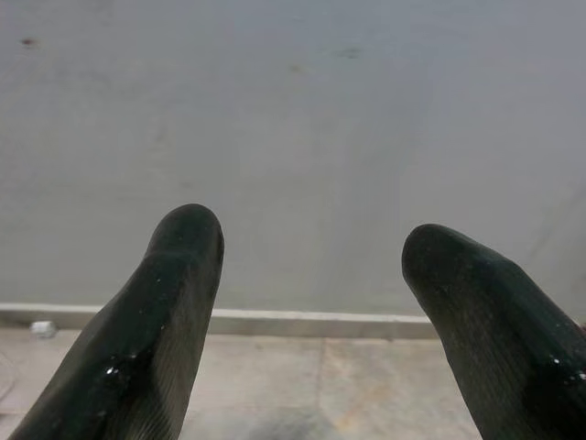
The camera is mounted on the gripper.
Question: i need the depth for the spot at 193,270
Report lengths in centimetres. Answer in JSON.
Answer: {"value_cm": 7.3}

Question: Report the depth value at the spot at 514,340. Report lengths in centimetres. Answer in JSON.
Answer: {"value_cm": 6.1}

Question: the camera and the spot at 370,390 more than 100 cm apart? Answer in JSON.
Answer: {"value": false}

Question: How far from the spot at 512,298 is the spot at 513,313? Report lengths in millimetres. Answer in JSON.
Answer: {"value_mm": 3}

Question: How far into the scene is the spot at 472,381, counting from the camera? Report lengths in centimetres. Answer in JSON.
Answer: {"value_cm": 7.4}

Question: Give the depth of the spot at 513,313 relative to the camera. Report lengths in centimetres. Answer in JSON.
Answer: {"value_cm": 6.3}

